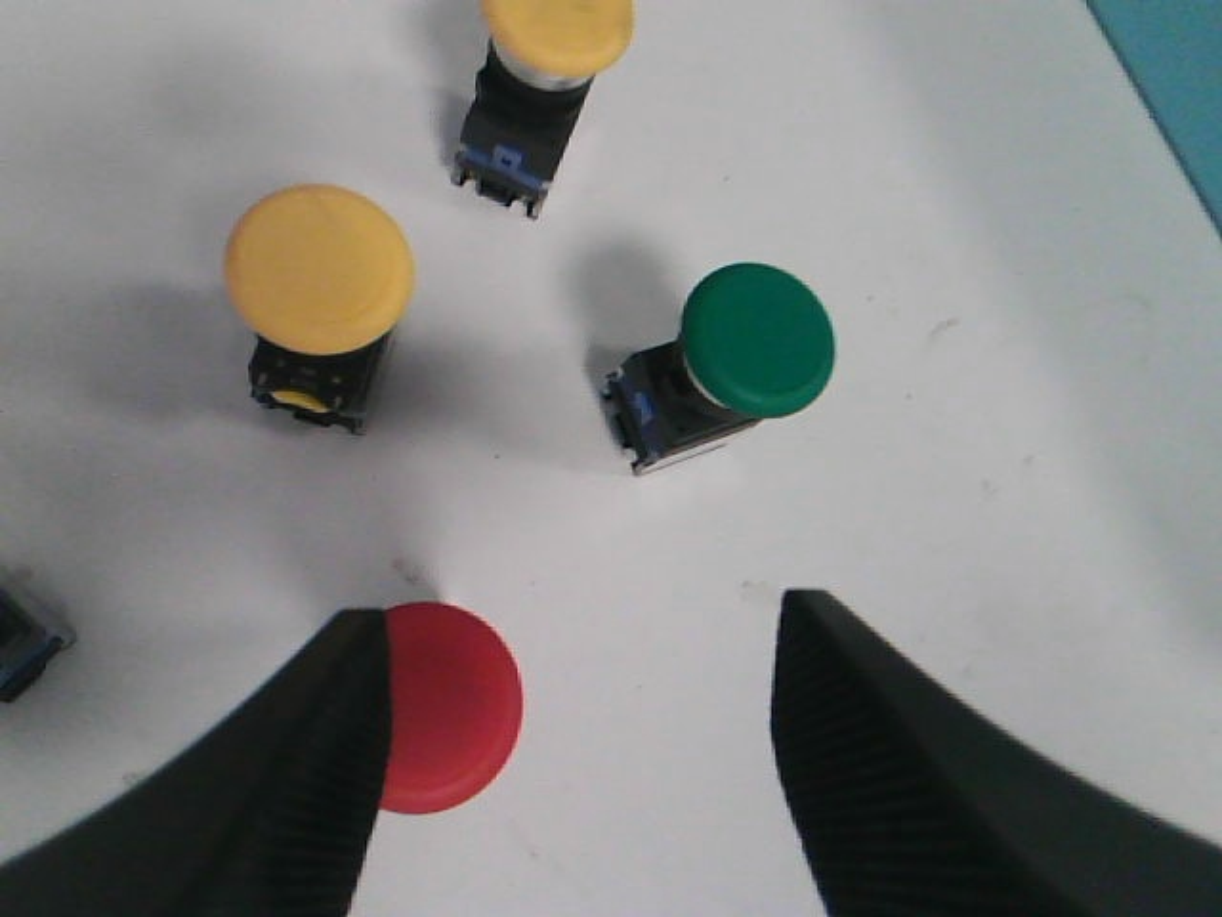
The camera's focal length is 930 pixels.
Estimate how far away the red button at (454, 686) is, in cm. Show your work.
Real size ~ 4.0 cm
Edges: (451, 806), (457, 606)
Size in the image = sqrt((457 - 451)**2 + (806 - 606)**2) = 200 px
Depth = focal length * real size / size in the image = 930 * 4.0 / 200 = 18.6 cm
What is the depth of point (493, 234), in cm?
29.9
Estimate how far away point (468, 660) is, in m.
0.200
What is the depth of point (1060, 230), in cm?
35.3
